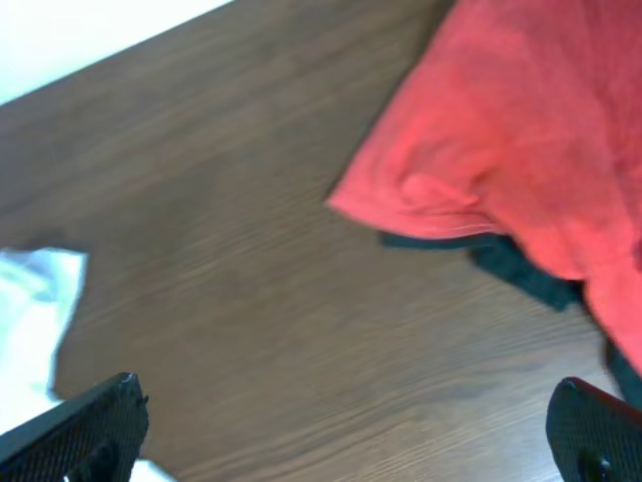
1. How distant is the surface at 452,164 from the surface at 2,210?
16.4 in
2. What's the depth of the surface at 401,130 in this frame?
14.4 in
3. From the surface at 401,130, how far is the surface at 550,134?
4.8 in
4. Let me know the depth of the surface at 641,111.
13.1 in
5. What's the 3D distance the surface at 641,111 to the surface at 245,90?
13.4 in
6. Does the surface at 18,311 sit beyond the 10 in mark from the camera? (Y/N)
Y
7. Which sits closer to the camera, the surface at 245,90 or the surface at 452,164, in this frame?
the surface at 452,164
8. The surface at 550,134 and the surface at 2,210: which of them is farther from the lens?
the surface at 2,210
